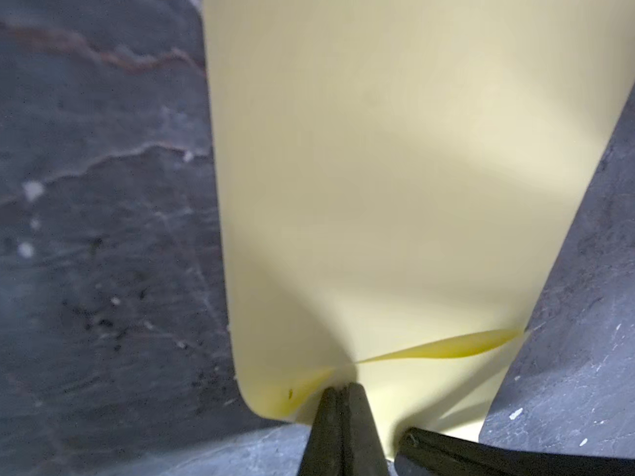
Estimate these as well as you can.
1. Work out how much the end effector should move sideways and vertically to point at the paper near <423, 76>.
1.7 centimeters right; 8.3 centimeters up
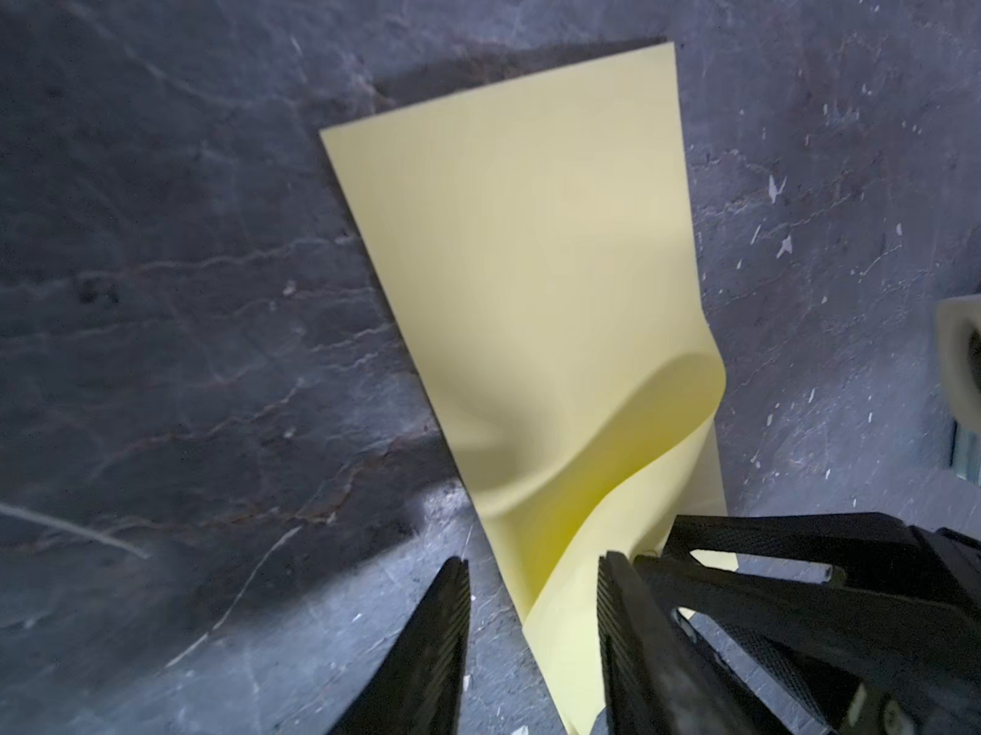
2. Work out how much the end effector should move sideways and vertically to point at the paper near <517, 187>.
0.3 centimeters left; 7.6 centimeters up
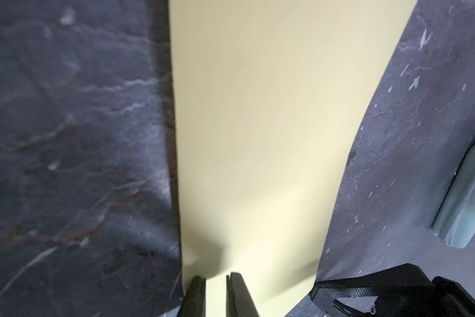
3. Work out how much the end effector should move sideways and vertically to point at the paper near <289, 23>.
2.2 centimeters right; 8.8 centimeters up
